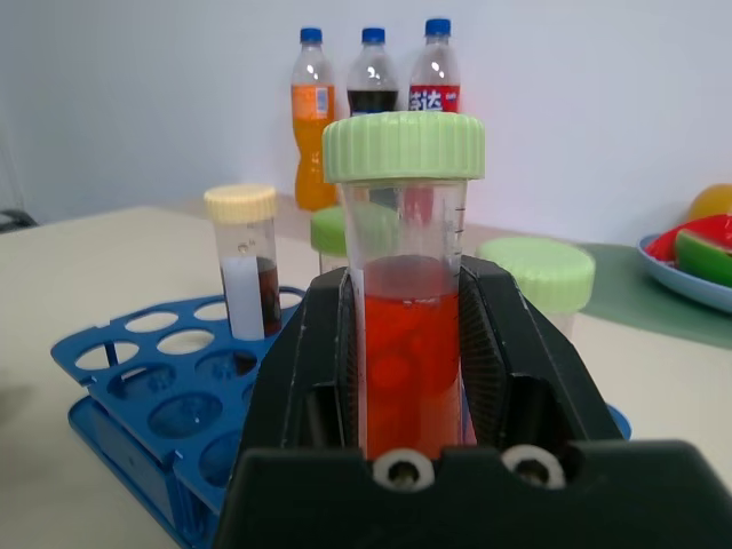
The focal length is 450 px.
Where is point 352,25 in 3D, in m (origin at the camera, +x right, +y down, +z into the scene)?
(-0.010, -0.334, 0.605)

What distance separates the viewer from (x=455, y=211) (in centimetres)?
8.6

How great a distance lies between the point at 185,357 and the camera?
0.21m

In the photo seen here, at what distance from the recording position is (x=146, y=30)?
0.82m

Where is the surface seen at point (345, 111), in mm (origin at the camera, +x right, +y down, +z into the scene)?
(-21, -234, 650)

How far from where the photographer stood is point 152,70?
84.5 centimetres

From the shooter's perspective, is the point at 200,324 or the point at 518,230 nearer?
the point at 200,324

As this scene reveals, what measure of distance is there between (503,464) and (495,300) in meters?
0.03

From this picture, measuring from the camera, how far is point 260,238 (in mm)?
210

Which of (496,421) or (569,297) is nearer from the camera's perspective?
(496,421)

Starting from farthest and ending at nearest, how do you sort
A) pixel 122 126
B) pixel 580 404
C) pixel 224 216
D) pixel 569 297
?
pixel 122 126, pixel 224 216, pixel 569 297, pixel 580 404

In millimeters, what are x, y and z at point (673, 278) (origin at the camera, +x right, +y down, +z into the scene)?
(259, 4, 371)

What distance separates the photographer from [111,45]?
0.88m

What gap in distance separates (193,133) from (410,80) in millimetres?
452

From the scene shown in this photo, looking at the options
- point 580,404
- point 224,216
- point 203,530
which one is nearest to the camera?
point 580,404

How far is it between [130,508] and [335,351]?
172 mm

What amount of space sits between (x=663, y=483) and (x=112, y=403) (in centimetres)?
17.9

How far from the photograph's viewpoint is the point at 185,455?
0.482 feet

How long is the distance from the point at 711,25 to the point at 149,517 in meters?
0.59

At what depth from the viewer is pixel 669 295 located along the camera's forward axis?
1.319 feet

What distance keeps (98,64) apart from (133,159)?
7.78 inches

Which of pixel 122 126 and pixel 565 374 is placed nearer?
pixel 565 374

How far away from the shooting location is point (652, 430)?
0.23 metres
